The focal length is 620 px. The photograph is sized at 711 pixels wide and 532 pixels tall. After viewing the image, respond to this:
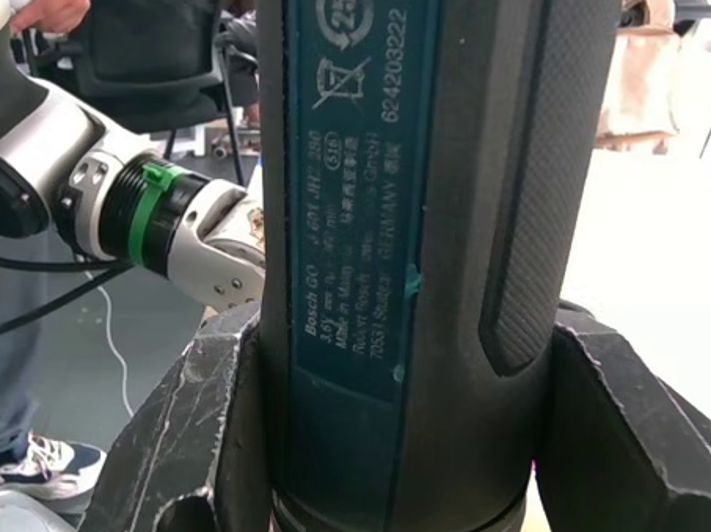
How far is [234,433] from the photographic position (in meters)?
0.06

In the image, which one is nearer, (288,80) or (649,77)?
(288,80)

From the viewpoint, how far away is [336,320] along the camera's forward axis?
0.217ft

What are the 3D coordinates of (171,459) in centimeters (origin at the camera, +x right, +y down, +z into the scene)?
(-1.8, 1.9, 6.1)

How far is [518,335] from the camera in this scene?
67 millimetres

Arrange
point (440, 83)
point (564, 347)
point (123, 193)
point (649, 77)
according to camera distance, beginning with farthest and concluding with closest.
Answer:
point (649, 77) → point (123, 193) → point (564, 347) → point (440, 83)

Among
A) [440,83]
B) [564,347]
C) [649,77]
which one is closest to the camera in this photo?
[440,83]

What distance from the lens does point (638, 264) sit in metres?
0.47

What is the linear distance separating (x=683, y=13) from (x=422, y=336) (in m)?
1.03

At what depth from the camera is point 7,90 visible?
29.4 cm

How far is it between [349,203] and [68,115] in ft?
0.94

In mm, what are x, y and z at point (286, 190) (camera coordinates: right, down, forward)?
(-7, -8, 64)

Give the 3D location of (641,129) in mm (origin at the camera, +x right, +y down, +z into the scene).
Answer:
(408, -195, 875)

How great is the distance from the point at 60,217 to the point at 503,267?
0.921 ft

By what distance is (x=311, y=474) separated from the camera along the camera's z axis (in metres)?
0.08

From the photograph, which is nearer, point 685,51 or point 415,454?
point 415,454

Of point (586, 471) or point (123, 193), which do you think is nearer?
point (586, 471)

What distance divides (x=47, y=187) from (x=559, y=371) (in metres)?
0.28

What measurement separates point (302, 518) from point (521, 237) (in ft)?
0.15

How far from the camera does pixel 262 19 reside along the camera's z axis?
2.36 inches

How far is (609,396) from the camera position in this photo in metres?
0.07

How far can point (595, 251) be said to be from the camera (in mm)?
475
